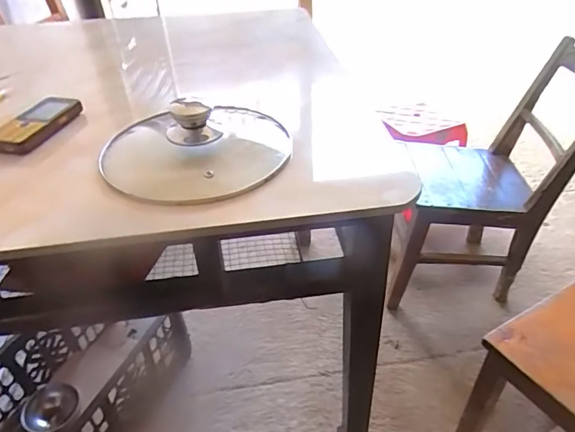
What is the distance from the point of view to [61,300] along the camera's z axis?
58.8 cm

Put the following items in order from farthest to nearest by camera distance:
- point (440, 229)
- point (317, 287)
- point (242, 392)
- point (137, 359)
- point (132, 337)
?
point (440, 229) → point (132, 337) → point (242, 392) → point (137, 359) → point (317, 287)

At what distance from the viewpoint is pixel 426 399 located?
1.00 m

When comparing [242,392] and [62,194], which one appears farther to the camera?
[242,392]

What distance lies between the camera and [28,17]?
55.83 inches

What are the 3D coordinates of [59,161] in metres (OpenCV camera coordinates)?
(-0.278, -0.066, 0.549)

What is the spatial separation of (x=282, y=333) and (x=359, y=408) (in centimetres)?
28.8

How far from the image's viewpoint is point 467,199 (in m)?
1.04

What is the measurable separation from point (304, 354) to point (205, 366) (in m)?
0.25

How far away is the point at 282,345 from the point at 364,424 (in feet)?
0.89

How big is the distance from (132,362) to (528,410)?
857 mm

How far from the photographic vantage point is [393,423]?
3.169ft

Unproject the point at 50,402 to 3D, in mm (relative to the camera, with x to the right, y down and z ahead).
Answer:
(-501, 396, 952)

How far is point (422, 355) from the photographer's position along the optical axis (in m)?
1.09

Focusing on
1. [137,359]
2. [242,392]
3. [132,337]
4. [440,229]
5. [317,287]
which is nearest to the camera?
[317,287]

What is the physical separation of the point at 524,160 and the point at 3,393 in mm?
1819

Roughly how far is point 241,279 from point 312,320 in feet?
2.05

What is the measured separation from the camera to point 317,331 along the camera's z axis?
1160 mm

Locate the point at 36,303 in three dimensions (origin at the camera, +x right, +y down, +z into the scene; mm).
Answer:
(-327, 114, 586)

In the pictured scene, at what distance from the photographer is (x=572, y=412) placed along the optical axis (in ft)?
1.87

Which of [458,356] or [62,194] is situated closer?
[62,194]

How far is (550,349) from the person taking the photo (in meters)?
0.64

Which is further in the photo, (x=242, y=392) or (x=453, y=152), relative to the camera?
(x=453, y=152)
